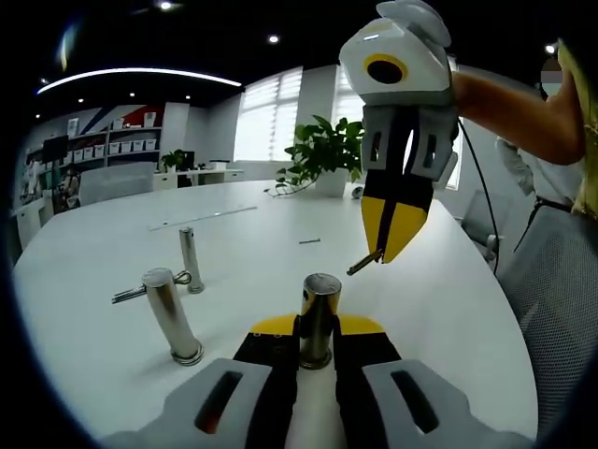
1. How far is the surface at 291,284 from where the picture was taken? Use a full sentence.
Judging by eye, the surface at 291,284 is 201 millimeters from the camera.
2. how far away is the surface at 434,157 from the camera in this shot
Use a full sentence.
From the viewpoint of this photo, the surface at 434,157 is 112 millimeters away.
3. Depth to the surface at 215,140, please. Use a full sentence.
The camera's distance to the surface at 215,140 comes out to 4285 millimeters.
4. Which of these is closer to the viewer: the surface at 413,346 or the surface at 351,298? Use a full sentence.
The surface at 413,346 and the surface at 351,298 differ in depth, and the closer of them is the surface at 413,346.
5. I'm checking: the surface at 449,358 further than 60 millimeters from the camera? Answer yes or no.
Yes.
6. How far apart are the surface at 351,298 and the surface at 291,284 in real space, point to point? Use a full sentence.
A string stretched from the surface at 351,298 to the surface at 291,284 would measure 64 millimeters.
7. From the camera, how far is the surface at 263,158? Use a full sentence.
The surface at 263,158 is at a depth of 3474 millimeters.
